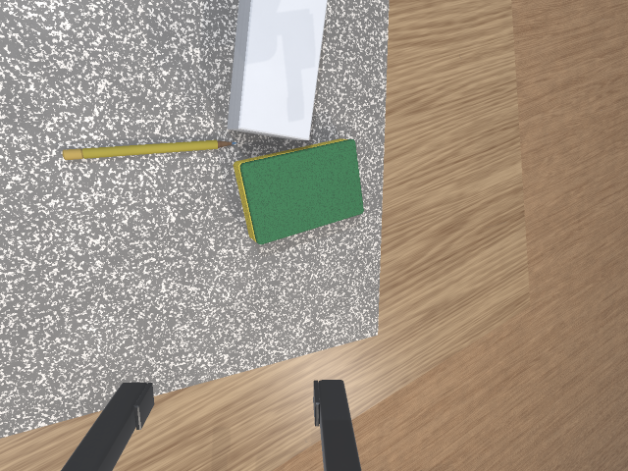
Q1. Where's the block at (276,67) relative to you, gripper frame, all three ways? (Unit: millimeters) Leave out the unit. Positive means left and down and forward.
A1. (-11, -146, 191)

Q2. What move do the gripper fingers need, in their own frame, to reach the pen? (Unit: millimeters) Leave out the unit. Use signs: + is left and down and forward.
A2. (91, -86, 179)

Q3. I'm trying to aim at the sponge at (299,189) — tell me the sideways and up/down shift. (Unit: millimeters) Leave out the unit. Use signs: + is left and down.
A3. (-28, -50)

